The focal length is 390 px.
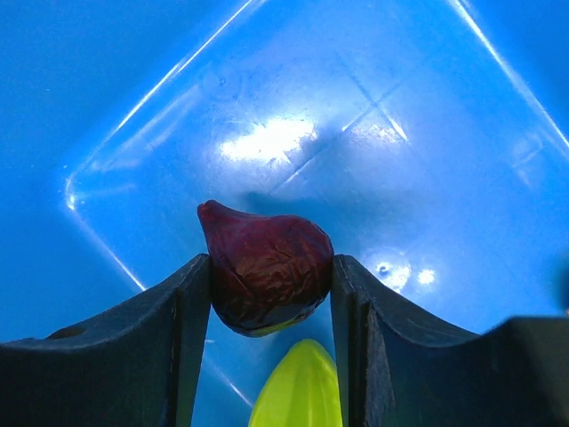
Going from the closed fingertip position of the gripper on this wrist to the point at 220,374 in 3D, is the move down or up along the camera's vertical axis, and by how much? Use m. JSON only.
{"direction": "down", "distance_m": 0.081}

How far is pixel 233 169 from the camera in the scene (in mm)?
218

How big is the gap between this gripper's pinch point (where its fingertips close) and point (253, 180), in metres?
0.08

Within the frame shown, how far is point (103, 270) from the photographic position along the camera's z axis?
0.747 feet

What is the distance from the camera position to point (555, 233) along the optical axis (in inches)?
8.13

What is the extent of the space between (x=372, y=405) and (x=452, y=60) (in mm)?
185

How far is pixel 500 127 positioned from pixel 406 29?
71 millimetres

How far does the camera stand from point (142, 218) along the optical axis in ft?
0.75

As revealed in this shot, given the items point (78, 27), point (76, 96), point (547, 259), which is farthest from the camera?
point (547, 259)

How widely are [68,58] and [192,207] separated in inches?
3.70

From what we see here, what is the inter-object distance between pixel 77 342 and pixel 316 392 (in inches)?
6.04

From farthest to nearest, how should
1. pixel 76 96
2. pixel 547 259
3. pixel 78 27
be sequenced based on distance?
pixel 547 259 → pixel 76 96 → pixel 78 27

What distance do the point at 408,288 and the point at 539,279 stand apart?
73 mm

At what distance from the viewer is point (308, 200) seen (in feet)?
0.71

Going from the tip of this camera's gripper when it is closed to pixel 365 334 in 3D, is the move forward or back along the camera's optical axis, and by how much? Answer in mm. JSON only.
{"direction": "back", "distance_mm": 69}

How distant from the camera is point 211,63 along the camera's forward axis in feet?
0.69

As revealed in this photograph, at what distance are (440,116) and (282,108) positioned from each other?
8.5cm

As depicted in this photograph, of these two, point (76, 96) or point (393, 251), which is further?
point (393, 251)

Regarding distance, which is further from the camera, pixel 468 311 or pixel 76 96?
pixel 468 311

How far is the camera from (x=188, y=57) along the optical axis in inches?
8.28

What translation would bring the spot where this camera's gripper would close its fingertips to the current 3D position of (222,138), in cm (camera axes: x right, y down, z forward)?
(-3.0, -6.0, 6.7)

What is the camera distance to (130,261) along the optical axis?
0.23 meters

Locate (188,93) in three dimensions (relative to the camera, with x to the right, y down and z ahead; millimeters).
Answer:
(-53, -66, 214)

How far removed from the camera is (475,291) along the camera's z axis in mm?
216

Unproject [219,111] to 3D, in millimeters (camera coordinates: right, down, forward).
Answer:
(-36, -56, 214)

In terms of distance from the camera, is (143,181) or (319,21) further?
(143,181)

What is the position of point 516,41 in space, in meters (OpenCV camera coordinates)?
(0.115, -0.085, 0.186)
